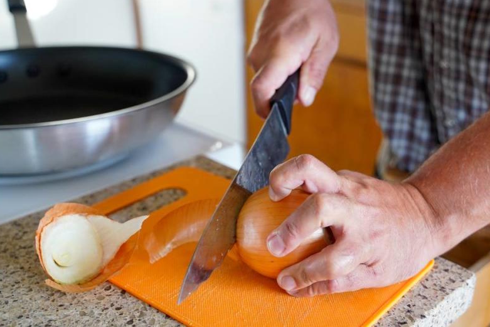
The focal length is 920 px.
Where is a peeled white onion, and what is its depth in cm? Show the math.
Pixel: (82, 245)
Edge pixels: (42, 261), (145, 218)
Apparent size = sqrt((145 - 42)^2 + (261 - 218)^2) = 112 px
Physical size ≈ 10.5 cm
Depth = focal length * physical size / apparent size = 920 * 10.5 / 112 = 86.2 cm
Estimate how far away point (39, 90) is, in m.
1.217
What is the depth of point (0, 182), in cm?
107.0
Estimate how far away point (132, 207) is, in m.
1.009
